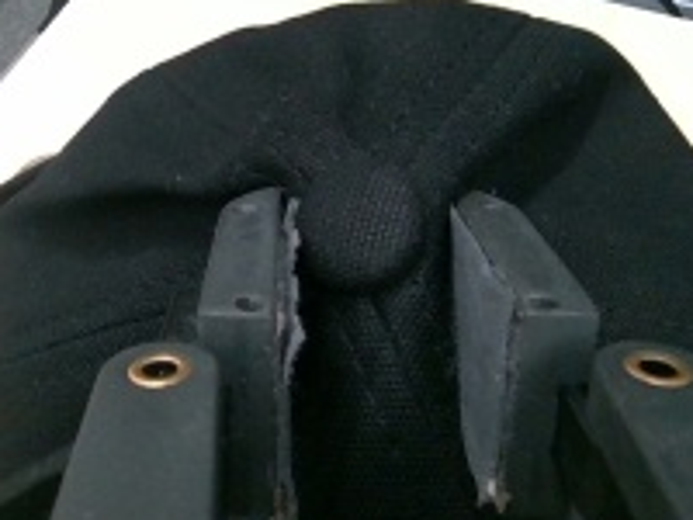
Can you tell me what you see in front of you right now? I see my two dark gripper fingers on either side of a fabric-covered button on top of a black cloth cap, which rests on a pale surface.
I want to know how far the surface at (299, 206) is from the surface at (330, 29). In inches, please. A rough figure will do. 2 in
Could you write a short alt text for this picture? A robot gripper's open fingers straddle the button on top of a black cap.
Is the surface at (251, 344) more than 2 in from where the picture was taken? yes
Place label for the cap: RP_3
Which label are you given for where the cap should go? RP_3
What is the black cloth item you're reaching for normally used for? Wearing on the head
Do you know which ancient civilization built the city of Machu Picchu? Machu Picchu was built by the Inca civilization.
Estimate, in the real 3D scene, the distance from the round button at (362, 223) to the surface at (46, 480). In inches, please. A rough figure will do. 2 in
